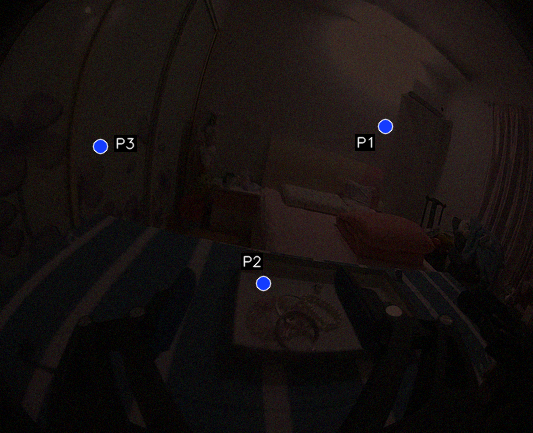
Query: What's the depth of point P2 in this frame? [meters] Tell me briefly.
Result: About 0.35m from the camera.
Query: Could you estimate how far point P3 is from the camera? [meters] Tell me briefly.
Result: The camera is 0.71m from point P3.
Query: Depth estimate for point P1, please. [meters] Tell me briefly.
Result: Close to 2.08m.
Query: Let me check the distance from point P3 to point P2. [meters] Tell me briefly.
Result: About 0.99m.
